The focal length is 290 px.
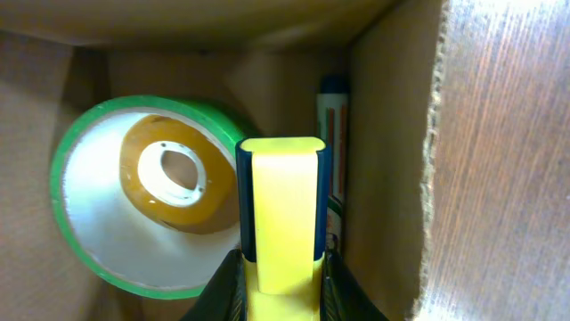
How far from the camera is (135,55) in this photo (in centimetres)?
15.7

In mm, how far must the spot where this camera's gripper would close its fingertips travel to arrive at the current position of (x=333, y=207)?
63

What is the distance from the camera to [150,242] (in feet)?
0.50

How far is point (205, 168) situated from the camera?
0.15 m

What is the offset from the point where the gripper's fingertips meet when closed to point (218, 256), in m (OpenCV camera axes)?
(-0.032, 0.013, 0.047)

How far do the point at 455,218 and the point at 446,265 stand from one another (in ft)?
0.10

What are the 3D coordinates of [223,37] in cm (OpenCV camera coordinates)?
(-2.6, -5.2, 12.1)

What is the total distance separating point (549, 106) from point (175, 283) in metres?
0.21

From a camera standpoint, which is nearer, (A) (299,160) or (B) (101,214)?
(A) (299,160)

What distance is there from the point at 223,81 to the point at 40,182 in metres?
0.10

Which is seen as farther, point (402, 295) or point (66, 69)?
point (66, 69)

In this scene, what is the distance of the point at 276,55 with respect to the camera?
0.15 metres

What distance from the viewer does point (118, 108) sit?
0.11m

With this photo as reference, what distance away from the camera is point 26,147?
116 millimetres

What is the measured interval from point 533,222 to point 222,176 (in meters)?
0.18

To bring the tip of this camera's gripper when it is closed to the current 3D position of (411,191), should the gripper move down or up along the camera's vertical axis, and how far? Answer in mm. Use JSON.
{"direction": "up", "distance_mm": 27}

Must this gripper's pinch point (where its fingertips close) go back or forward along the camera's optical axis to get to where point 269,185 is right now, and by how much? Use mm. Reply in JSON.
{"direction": "back", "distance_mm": 24}

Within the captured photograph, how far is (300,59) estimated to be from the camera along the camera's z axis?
0.15 meters

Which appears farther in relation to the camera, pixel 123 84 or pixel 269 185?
pixel 123 84

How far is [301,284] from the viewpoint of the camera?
0.08 m

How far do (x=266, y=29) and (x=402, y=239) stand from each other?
3.39 inches

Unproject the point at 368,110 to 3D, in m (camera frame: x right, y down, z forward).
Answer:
(0.032, -0.020, 0.111)

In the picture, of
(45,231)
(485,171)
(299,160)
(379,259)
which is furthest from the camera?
(485,171)

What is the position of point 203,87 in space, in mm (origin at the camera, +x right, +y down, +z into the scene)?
(-45, -41, 159)

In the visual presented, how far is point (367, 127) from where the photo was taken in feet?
0.37

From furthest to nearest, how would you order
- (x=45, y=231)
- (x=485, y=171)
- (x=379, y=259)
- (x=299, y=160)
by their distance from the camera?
(x=485, y=171) > (x=45, y=231) > (x=379, y=259) > (x=299, y=160)

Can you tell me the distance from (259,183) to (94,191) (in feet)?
0.36
